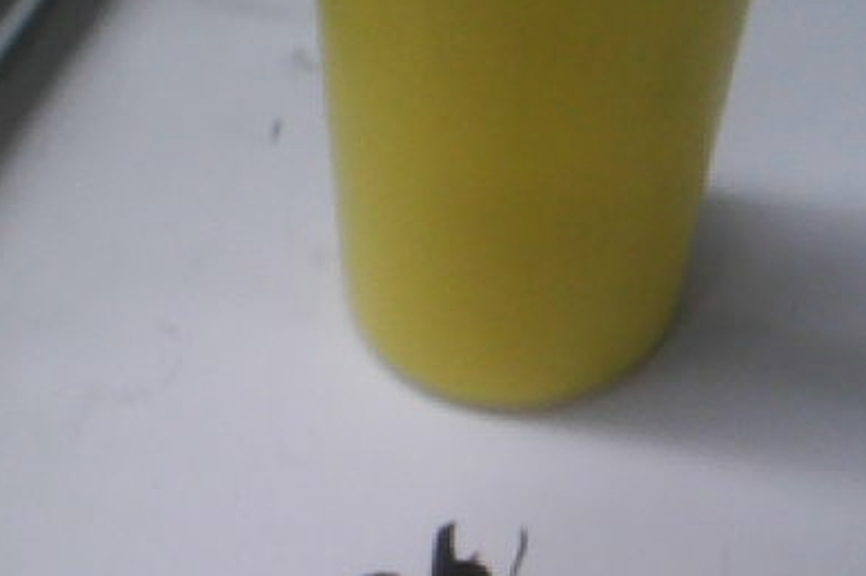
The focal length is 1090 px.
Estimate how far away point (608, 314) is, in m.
0.180
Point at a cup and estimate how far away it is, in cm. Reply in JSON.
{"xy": [535, 5], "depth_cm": 13.9}
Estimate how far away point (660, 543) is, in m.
0.172
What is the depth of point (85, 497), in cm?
17.9
